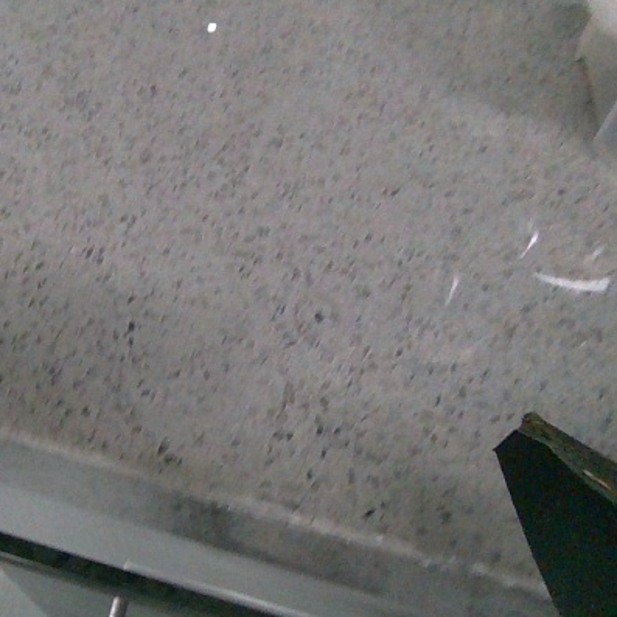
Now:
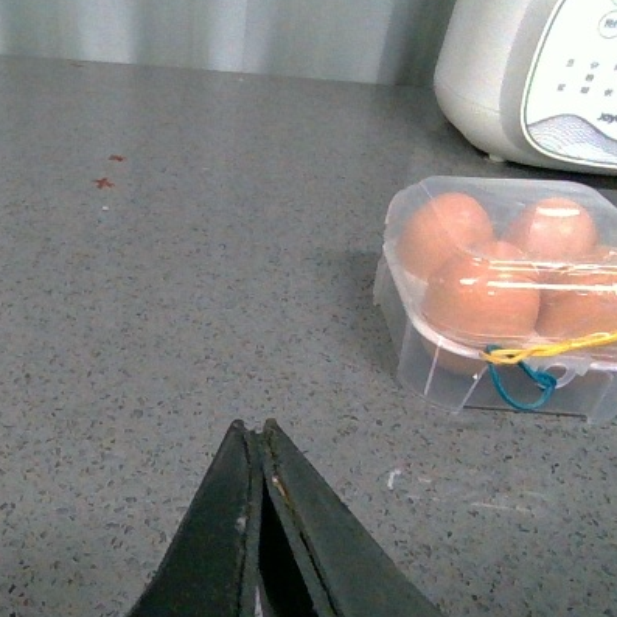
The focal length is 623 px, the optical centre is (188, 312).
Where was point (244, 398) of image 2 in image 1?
[401, 144]
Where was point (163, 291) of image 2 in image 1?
[316, 12]
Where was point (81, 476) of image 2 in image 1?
[210, 199]
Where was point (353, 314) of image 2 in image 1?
[547, 66]
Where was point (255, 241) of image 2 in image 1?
out of view
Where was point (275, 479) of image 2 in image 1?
on the gripper
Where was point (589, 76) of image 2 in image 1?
out of view
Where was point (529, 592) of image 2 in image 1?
out of view
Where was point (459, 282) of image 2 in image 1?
out of view
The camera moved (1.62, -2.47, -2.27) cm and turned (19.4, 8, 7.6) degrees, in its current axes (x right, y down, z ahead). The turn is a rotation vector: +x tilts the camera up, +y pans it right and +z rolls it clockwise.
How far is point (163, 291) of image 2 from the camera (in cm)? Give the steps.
Same point in image 1: (316, 12)
Lens distortion: small
With the camera's turn undone = (316, 12) rotated by (-19.4, -8, -7.6) degrees = (196, 238)
Disparity in y = 238 − 291 = -53 px
Pixels from centre = 238 − 312 = -74 px
Depth = (focal length × move down − pixels from centre × move ahead) ÷ disparity = (623 × (-2.47) − (-74) × (-2.27)) ÷ (-53) = (-1538.81 − 167.98) ÷ (-53) = -1706.79 ÷ (-53) = 32.2 cm
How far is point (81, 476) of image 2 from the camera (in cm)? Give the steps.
Same point in image 1: (210, 199)
Lens distortion: small
With the camera's turn undone = (210, 199) rotated by (-19.4, -8, -7.6) degrees = (121, 416)
Disparity in y = 416 − 476 = -60 px
Pixels from centre = 416 − 312 = 104 px
Depth = (focal length × move down − pixels from centre × move ahead) ÷ disparity = (623 × (-2.47) − 104 × (-2.27)) ÷ (-60) = (-1538.81 − (-236.08)) ÷ (-60) = -1302.73 ÷ (-60) = 21.7 cm
